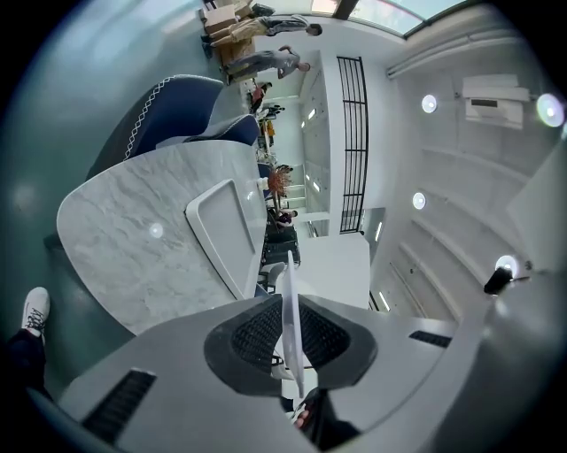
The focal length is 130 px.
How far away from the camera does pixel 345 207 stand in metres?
4.269

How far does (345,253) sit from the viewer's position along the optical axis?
3.763 meters

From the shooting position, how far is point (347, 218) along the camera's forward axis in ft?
14.665

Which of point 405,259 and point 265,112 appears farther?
point 405,259

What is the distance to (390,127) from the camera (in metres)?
2.779

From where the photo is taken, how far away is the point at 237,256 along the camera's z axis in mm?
457

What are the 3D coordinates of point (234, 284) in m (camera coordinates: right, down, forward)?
(-0.149, 0.163, 0.353)

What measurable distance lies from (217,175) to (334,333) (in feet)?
1.501

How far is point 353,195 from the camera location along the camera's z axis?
402.0 centimetres

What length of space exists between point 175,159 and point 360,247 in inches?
178.53

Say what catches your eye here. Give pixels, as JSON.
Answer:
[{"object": "plate", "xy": [289, 302]}]

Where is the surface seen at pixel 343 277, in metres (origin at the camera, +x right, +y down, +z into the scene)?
(1.480, 1.303, 3.233)

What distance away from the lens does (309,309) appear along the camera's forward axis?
8.2 cm

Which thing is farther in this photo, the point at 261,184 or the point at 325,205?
the point at 325,205

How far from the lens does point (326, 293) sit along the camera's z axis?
295.3 centimetres

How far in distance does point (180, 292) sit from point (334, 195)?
14.333 feet

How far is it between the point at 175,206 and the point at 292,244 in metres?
3.416

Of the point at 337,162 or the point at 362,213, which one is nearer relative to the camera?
the point at 337,162
